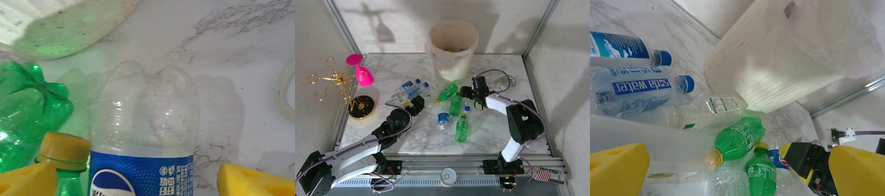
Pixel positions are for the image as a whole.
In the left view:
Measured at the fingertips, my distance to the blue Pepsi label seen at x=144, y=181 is eight millimetres.
